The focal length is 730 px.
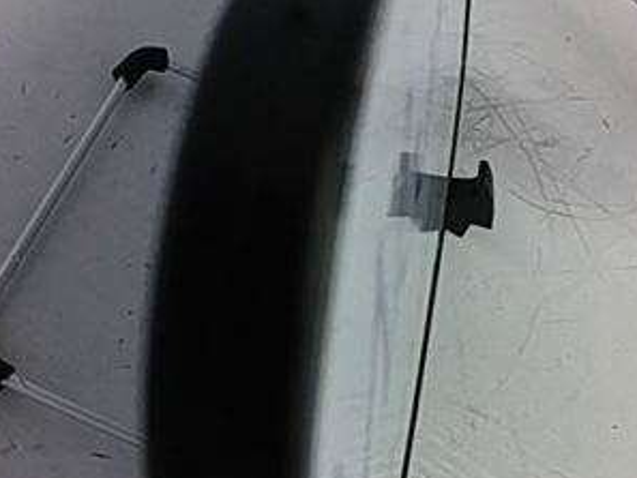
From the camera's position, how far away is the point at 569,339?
0.328 metres

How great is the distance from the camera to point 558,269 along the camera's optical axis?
352 mm

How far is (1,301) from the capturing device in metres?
0.222

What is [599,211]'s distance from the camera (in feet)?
1.291

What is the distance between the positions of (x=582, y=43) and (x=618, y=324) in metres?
0.245

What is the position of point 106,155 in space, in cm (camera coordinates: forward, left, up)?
(27.0, 8.1, 3.2)

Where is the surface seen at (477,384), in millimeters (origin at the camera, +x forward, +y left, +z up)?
(290, -65, -60)

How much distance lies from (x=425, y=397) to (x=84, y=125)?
0.556 feet

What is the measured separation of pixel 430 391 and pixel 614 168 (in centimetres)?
22.9

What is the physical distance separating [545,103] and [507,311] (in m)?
0.169

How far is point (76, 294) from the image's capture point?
235 mm

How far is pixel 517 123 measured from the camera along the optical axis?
0.404 m

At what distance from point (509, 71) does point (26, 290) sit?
1.043 ft

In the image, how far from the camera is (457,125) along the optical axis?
0.375m

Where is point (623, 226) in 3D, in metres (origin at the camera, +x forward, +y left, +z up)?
(0.397, -0.176, 0.007)

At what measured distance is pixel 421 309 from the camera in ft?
0.989

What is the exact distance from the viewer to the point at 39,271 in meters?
0.234

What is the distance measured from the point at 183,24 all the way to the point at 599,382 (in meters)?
0.258
